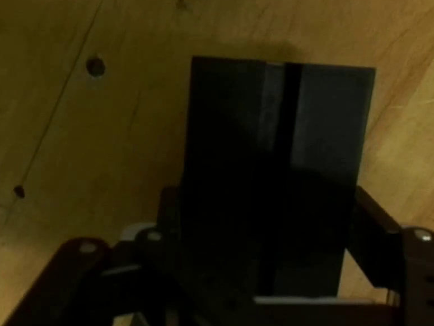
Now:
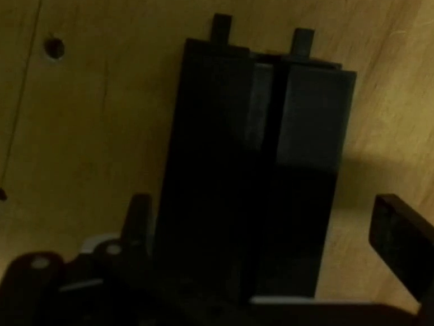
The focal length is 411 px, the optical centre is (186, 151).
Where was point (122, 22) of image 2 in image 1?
[162, 56]
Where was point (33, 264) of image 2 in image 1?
on the gripper
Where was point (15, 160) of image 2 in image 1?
[40, 163]
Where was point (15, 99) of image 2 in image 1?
[51, 107]
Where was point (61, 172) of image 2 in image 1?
[80, 180]
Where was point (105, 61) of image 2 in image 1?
[140, 87]
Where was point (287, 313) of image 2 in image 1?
on the gripper
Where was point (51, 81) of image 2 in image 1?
[87, 96]
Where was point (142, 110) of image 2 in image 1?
[164, 136]
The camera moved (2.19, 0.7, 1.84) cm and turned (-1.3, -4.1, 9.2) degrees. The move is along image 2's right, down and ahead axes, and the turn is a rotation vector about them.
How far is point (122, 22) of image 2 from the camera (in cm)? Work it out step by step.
In image 1: (162, 56)
Lens distortion: small
With the camera's turn undone = (162, 56) rotated by (1.3, 4.1, -9.2) degrees = (176, 49)
Disparity in x = 176 - 122 = 54 px
Pixels from centre = 176 - 186 = -10 px
Depth = (focal length * move right - pixels from centre * move ahead) / disparity = (411 * 2.19 - (-10) * 1.84) / 54 = (900.09 - (-18.4)) / 54 = 918.49 / 54 = 17.0 cm
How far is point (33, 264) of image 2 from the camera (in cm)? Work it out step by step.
In image 1: it moves with the camera, so can't triangulate
Estimated depth ~ 10.3 cm
